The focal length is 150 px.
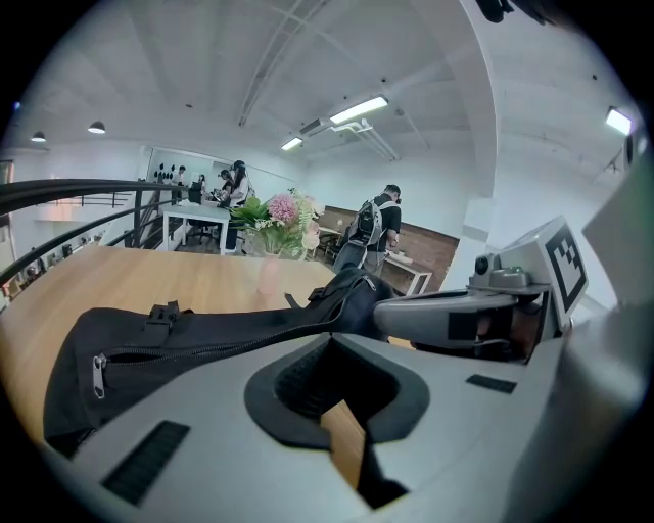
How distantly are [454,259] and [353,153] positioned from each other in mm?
3660

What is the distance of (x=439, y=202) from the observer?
226.2cm

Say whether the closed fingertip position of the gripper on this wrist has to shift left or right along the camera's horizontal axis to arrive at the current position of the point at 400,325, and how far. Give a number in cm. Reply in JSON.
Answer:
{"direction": "right", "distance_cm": 4.6}

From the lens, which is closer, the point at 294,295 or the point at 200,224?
the point at 294,295

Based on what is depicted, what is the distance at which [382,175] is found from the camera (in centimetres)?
312.7

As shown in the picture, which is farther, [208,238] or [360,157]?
[360,157]

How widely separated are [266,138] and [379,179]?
4.156 meters

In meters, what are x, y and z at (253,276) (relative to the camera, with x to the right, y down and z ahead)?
(-0.270, 0.062, 0.532)

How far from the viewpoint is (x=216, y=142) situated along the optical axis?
3483 millimetres

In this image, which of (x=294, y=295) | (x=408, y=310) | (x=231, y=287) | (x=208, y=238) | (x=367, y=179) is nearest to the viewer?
(x=408, y=310)

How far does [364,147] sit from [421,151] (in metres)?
1.465

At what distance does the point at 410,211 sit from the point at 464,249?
1.209 m

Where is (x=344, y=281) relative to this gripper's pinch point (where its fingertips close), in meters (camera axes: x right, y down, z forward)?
(0.022, -0.015, 0.155)

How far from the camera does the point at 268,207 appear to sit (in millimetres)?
320

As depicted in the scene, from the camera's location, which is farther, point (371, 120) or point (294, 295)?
point (371, 120)

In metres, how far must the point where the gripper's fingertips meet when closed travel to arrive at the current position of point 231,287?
0.434

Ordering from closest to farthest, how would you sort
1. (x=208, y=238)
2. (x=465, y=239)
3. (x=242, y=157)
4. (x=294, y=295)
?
(x=294, y=295)
(x=465, y=239)
(x=208, y=238)
(x=242, y=157)

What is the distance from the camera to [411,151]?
259.9cm

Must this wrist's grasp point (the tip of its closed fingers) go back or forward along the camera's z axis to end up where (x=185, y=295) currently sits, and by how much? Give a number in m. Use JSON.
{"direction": "forward", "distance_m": 0.198}

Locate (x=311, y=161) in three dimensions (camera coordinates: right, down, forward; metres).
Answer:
(-0.630, -3.721, 5.275)

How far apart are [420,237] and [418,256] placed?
14.14 inches

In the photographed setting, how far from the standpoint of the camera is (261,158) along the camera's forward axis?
4.474 meters

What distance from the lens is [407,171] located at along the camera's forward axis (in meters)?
2.702

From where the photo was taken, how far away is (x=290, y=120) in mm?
3225

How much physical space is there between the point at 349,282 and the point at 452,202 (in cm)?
294.6

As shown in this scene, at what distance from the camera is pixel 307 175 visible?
17.854 ft

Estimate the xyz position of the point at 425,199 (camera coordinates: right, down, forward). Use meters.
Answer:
(1.797, -1.101, 2.452)
